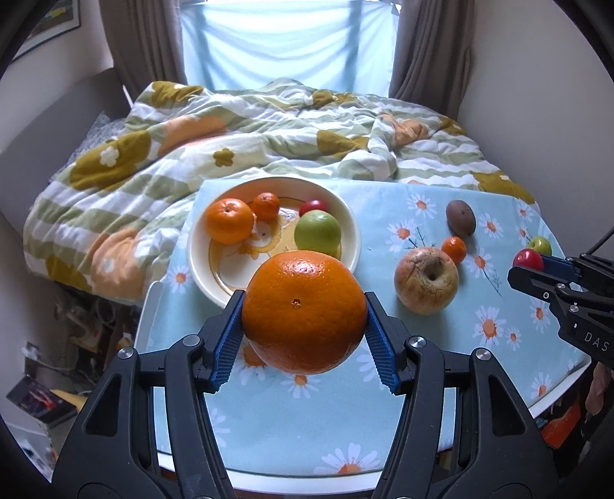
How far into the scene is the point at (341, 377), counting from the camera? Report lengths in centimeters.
20.1cm

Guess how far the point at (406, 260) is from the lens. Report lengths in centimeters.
22.7cm

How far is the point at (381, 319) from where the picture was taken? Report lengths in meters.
0.092m

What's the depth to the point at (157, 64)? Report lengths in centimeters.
89.5cm

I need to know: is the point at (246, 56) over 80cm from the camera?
Yes

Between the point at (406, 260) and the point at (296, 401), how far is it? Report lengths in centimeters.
17.9cm

